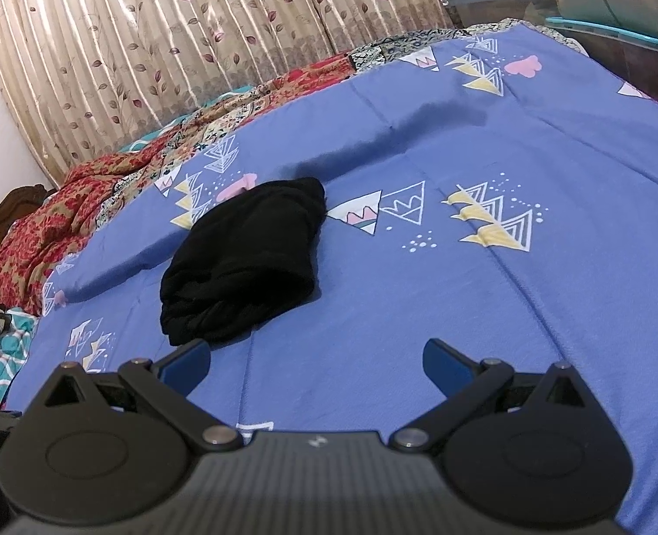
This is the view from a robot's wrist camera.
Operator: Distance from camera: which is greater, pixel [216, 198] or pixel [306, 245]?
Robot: pixel [216, 198]
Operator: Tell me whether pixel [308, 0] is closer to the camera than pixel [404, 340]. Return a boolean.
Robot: False
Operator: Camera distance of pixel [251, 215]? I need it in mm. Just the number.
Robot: 354
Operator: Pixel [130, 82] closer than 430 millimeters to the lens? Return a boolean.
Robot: False
